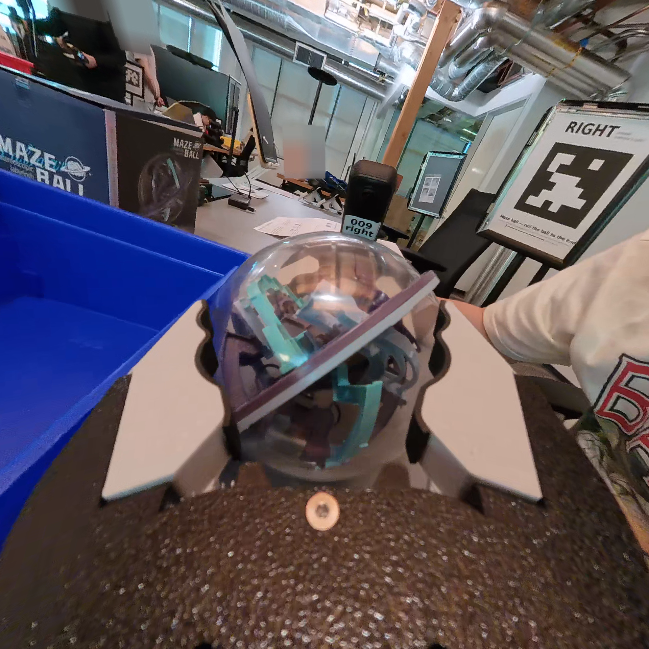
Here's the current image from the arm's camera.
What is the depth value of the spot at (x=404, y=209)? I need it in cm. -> 487.1 cm
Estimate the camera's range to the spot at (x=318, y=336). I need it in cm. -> 11.5 cm
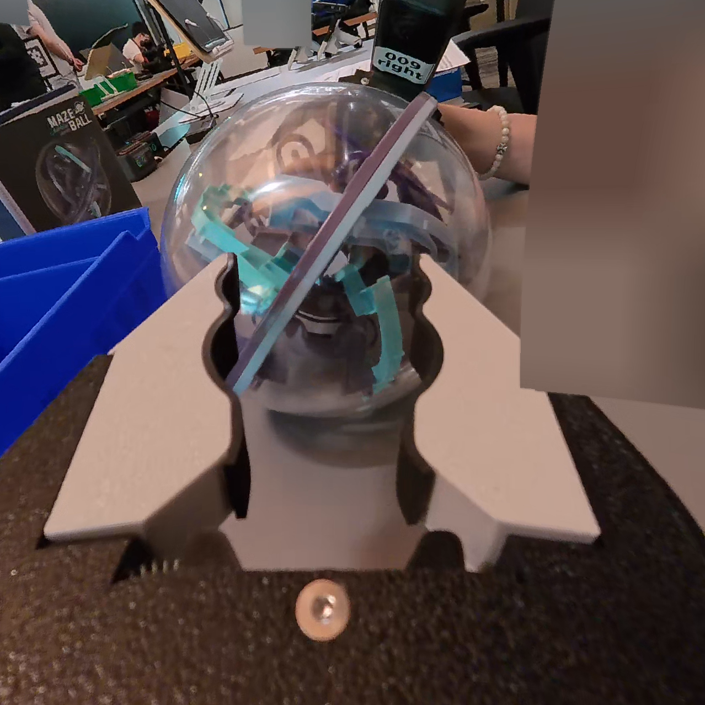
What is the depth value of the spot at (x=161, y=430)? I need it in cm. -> 7.6 cm
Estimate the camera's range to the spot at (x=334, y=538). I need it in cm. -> 20.0 cm
